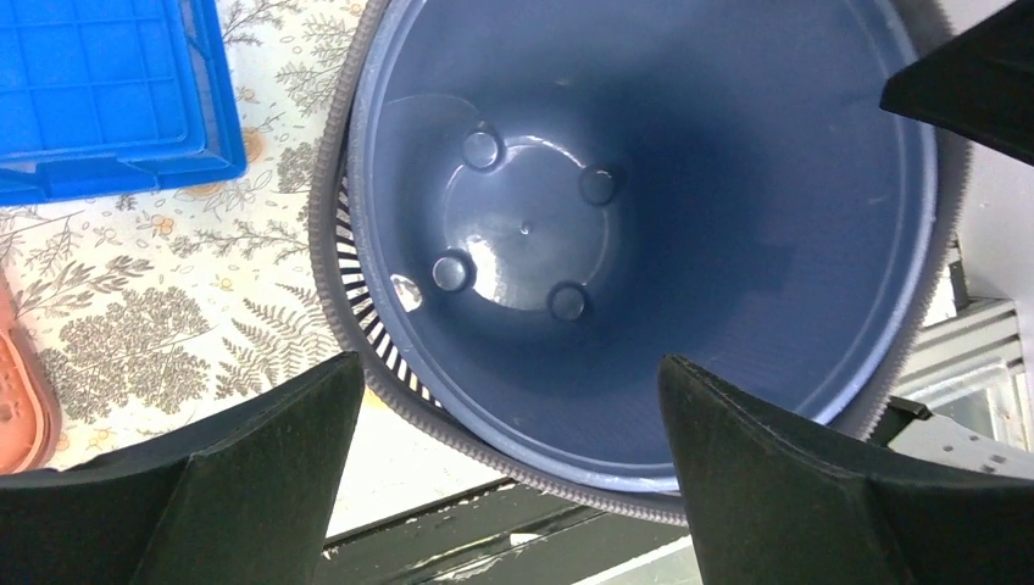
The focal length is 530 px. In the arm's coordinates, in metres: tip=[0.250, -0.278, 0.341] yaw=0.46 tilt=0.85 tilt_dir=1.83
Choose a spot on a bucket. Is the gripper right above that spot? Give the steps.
Bucket: at (644, 185)
Spot straight below the gripper: (437, 305)
Offset right in the image ≈ 0.166 m
Offset up in the image ≈ 0.101 m
Image right, in the arm's axes = (cos(yaw), sin(yaw)) = (cos(0.46), sin(0.46)) = (0.896, 0.444)
Image up, in the arm's axes = (-sin(yaw), cos(yaw)) = (-0.444, 0.896)
Move = offset right · image right + offset up · image up = 0.166 · (0.896, 0.444) + 0.101 · (-0.444, 0.896) = (0.104, 0.164) m
New position = tip + move = (0.250, -0.278) + (0.104, 0.164) = (0.354, -0.114) m
Length of the move = √(0.104² + 0.164²) = 0.194 m
Lined up (within 0.02 m)? 0.194 ≥ 0.02, so no
